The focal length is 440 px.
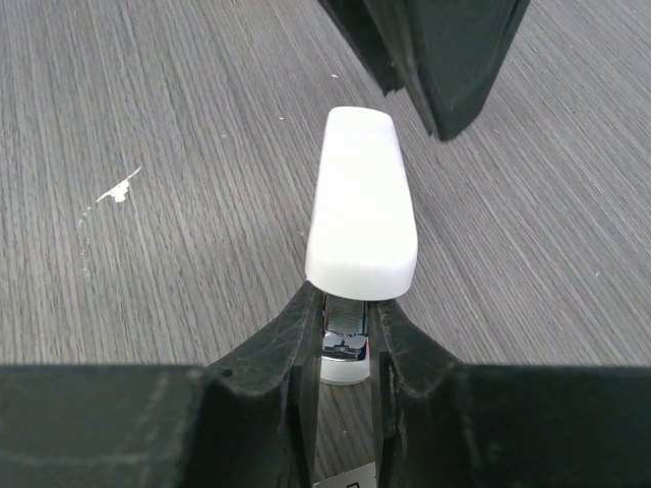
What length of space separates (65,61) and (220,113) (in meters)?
0.081

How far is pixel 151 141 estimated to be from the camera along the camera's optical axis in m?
0.205

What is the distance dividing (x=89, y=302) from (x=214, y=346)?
48 mm

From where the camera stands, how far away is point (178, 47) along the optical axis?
0.239 meters

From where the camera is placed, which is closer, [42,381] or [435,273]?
[42,381]

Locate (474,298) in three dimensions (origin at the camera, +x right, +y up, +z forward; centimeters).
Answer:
(6.4, -2.3, 18.4)

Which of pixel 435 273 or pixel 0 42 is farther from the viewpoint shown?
pixel 0 42

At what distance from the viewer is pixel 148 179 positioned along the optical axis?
0.195 meters

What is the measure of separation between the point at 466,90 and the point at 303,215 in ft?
0.346

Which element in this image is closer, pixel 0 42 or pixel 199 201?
pixel 199 201

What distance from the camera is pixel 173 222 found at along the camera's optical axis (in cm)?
18.6

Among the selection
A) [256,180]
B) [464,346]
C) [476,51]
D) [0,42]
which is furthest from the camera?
[0,42]

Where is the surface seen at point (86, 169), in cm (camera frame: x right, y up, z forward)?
(-10.2, 3.2, 19.4)

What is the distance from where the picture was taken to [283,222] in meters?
0.192

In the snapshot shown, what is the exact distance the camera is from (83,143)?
0.200 meters

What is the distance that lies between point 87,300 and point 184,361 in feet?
0.141

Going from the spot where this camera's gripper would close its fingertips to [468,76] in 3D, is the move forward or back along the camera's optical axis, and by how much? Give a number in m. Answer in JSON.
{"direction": "back", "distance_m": 0.050}

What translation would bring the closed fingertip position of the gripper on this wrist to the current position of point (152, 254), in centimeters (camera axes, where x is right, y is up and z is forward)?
(-7.5, 1.3, 2.8)

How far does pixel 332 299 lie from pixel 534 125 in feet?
0.610

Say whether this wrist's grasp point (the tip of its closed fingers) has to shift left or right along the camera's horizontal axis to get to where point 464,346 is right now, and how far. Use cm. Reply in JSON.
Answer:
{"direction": "right", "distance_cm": 4.9}

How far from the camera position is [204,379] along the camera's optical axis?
0.034 m

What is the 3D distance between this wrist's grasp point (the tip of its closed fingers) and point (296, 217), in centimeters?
5.7

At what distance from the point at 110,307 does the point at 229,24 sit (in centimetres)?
17.5

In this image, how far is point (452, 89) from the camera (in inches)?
3.89

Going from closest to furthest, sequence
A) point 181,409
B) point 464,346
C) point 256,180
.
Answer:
point 181,409 < point 464,346 < point 256,180

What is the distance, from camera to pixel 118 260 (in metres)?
0.175

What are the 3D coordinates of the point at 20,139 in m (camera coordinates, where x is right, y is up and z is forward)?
(-0.131, 0.045, 0.198)
